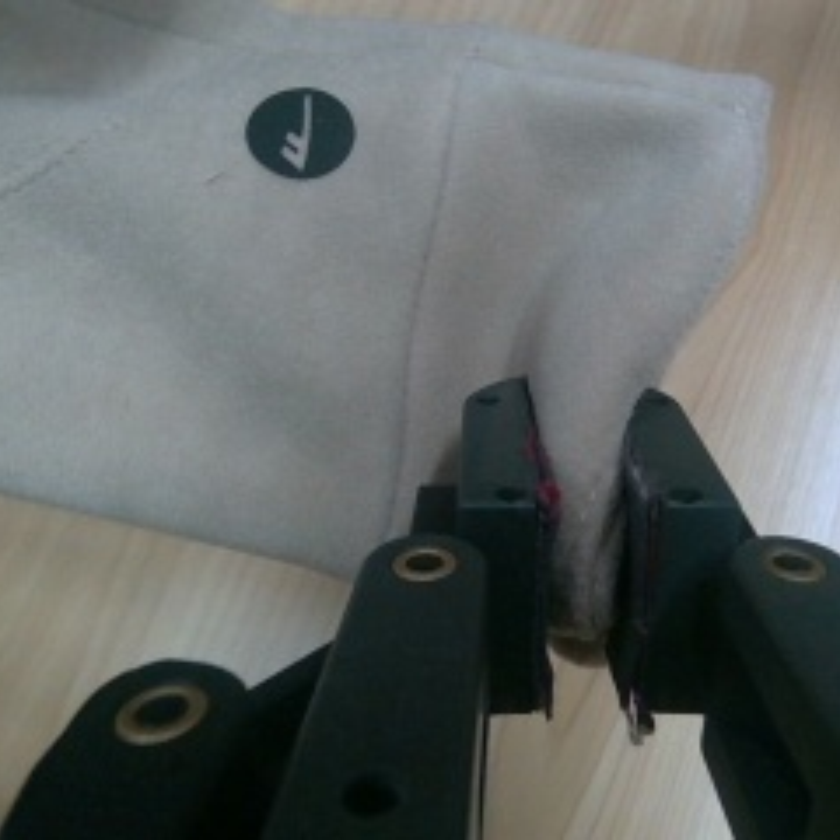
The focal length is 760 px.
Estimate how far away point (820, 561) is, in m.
0.072
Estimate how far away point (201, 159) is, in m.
0.187
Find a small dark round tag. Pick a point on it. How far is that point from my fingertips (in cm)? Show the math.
Where the fingertips would meet: at (558, 471), depth ≈ 11.4 cm
Small dark round tag: at (299, 127), depth ≈ 18.8 cm
Ahead = object depth − fingertip depth = 18.8 − 11.4 = 7.4 cm
Right of the fingertips ≈ -5.8 cm
Down from the fingertips ≈ -8.0 cm
Straight-line distance = √(ahead² + right² + down²) = √(7.4² + (-5.8)² + (-8.0)²) = 12.3 cm
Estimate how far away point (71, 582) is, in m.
0.207
